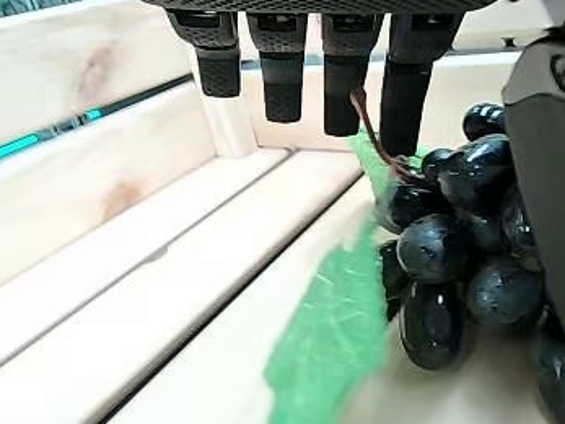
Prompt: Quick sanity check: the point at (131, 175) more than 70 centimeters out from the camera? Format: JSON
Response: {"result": false}

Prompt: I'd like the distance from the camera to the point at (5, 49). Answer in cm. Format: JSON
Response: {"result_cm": 25.9}

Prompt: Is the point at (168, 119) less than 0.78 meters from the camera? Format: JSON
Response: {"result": true}

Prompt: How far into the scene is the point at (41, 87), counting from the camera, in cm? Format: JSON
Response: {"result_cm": 27.7}

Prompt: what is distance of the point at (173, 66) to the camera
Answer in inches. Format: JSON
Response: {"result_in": 13.4}

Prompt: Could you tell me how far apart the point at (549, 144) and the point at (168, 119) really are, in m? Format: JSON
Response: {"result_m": 0.296}

